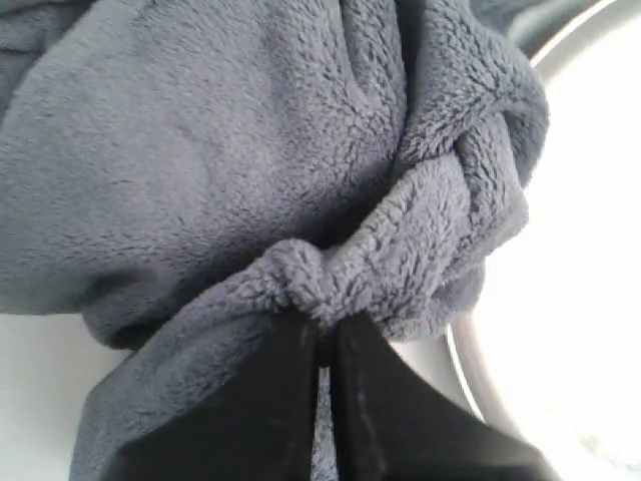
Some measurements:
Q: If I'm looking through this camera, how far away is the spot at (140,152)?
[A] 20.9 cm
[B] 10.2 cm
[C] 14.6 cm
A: C
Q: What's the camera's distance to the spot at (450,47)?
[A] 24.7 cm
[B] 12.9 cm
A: B
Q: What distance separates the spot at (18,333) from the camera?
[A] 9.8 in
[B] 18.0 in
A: A
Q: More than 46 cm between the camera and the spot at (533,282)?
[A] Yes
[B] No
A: B
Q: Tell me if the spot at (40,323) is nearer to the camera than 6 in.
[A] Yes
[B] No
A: B
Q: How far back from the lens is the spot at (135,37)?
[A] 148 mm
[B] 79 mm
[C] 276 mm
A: A
